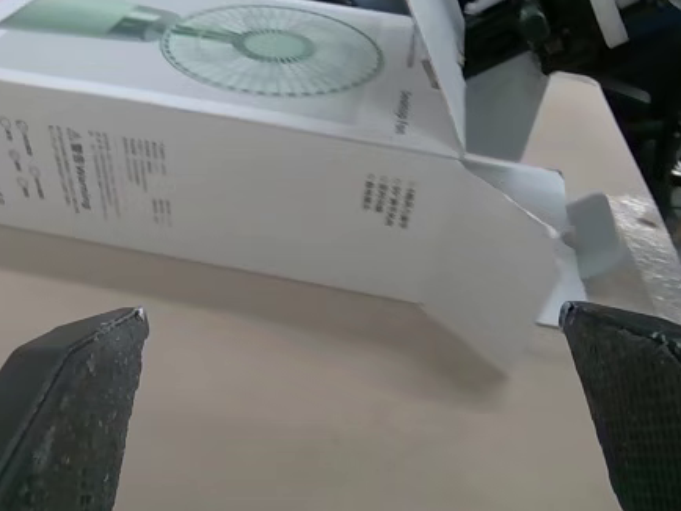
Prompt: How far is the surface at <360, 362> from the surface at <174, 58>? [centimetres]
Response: Roughly 16.8cm.

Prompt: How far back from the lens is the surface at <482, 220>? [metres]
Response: The surface at <482, 220> sits about 0.261m away.

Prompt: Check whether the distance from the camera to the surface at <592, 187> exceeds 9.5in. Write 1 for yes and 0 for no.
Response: 1

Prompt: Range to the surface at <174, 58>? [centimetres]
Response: Somewhere near 29.4cm.

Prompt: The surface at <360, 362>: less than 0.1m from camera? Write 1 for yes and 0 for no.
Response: 0

